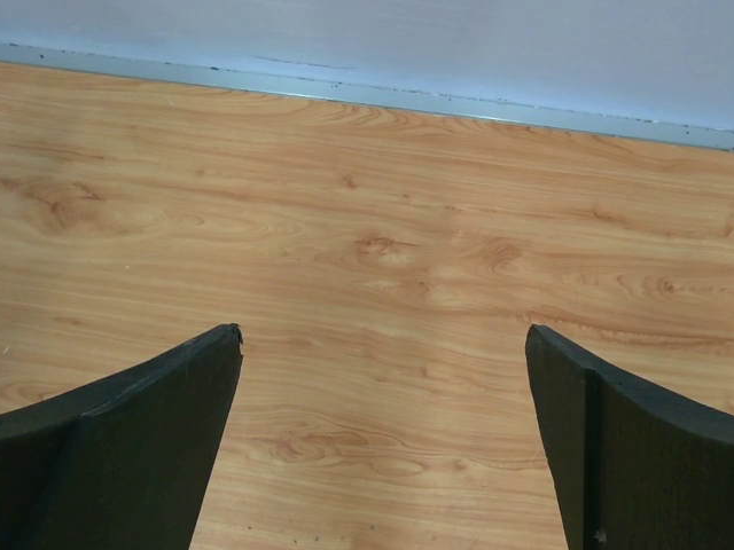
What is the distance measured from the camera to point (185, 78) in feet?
1.779

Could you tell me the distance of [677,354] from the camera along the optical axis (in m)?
0.422

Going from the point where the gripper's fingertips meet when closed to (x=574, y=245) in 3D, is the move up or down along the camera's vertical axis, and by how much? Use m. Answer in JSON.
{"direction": "up", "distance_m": 0.046}

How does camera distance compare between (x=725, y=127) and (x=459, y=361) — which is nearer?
(x=459, y=361)

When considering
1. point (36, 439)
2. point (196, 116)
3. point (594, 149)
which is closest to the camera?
point (36, 439)

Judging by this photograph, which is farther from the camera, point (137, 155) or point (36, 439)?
point (137, 155)

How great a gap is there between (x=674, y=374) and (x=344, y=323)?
29.8 centimetres

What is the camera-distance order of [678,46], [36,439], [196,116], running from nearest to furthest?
[36,439]
[678,46]
[196,116]

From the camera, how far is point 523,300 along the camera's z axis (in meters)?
0.444

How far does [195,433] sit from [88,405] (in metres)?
0.036

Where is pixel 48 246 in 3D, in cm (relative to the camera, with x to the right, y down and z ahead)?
(-30.2, -2.7, 48.7)

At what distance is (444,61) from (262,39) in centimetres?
18.2

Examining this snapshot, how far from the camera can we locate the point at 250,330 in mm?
453

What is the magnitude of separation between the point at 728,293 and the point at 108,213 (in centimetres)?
59.5

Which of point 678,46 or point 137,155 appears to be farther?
point 137,155

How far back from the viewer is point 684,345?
0.424 meters

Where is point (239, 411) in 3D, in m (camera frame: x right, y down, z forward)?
(-0.109, 0.118, 0.434)

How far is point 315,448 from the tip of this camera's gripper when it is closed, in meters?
0.305

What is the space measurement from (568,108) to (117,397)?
525mm

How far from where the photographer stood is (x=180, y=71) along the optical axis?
54.5 centimetres

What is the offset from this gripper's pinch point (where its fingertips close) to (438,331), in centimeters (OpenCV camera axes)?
(6.1, 3.2, 29.3)

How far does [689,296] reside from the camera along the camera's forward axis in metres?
0.435

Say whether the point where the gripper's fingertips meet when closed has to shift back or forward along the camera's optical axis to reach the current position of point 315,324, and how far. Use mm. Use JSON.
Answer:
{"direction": "forward", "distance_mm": 302}

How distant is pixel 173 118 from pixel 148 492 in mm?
491

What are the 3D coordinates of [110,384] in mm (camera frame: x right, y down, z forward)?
(-50, 22, 100)

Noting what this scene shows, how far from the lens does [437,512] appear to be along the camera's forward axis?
40.1 cm

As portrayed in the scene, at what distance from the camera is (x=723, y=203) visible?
45.8cm
